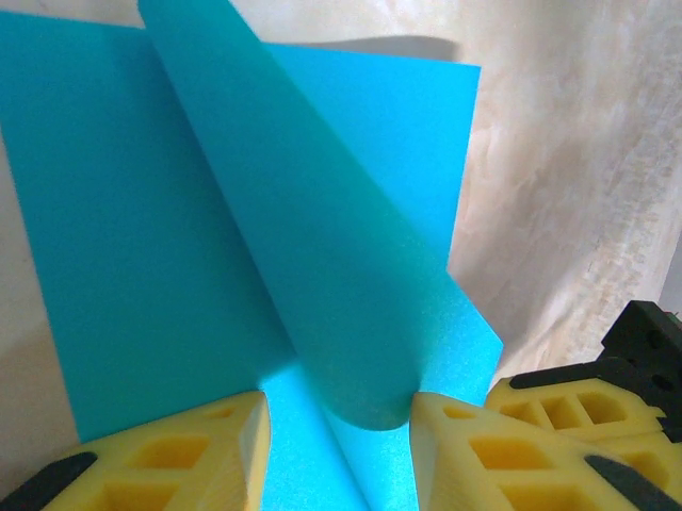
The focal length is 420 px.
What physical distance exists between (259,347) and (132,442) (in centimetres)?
2.8

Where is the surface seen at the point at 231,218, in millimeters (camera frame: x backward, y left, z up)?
(-75, 18, 7)

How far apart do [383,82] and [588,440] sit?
11.3cm

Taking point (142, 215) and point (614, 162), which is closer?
point (142, 215)

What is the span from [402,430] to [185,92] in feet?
0.29

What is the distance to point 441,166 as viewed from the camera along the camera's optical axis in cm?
11.3

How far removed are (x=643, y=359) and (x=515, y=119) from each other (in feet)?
0.32

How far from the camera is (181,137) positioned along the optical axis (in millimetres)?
65

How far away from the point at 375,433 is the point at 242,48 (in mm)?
88

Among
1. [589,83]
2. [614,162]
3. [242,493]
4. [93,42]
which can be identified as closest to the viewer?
[93,42]

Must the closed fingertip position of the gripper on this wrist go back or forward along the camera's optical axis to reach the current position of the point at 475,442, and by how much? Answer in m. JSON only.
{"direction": "back", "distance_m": 0.023}

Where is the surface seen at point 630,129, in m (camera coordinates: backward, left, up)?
(-0.225, -0.161, 0.071)

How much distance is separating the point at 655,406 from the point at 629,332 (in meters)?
0.04

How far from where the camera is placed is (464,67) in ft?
0.35

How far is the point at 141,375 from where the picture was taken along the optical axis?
0.235 feet

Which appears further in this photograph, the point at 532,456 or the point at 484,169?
the point at 484,169

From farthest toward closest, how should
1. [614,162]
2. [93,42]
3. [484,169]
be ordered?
[614,162] → [484,169] → [93,42]

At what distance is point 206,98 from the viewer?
6.3 centimetres

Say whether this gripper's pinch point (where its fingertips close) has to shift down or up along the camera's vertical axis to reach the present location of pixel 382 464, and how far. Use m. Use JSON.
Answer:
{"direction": "down", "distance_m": 0.020}

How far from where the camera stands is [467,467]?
62 millimetres

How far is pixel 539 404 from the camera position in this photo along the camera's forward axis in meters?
0.13

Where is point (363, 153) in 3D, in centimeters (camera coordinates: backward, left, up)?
(-9.2, -0.7, 2.3)

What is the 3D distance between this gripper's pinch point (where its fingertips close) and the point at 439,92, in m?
0.08

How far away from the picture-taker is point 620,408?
0.12 metres

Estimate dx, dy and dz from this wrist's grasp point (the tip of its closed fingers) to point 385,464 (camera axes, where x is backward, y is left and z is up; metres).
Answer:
(-0.017, -0.013, -0.020)

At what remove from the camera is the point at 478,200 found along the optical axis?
13.4 cm
